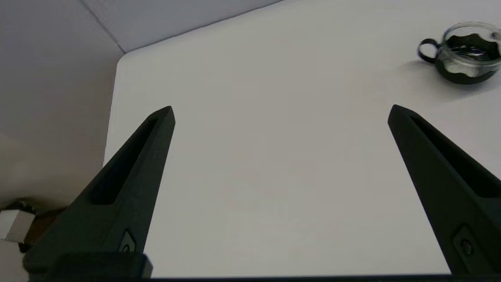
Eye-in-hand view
**Is the cup wider than what fits between fingers that open to 10 cm? Return a boolean.**
false

**For the dark handle to end up horizontally centred in the image, which way sideways does it need to move?**
left

**Without touching the camera, which way should the cup be moved sideways so that it's centred horizontally in the frame?**
left

